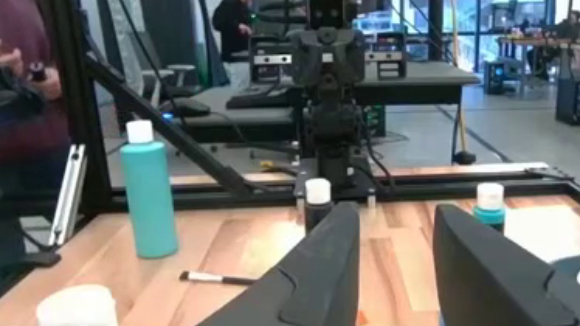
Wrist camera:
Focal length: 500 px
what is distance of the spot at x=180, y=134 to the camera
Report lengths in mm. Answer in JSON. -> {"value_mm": 761}
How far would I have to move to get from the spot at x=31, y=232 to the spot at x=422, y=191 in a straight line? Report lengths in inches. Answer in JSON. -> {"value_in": 22.1}
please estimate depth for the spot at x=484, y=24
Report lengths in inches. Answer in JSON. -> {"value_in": 210.2}
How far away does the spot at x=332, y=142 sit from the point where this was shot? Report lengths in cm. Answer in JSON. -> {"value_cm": 76.2}
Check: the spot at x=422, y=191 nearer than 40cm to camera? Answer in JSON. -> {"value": false}
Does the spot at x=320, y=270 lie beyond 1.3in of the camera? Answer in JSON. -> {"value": true}
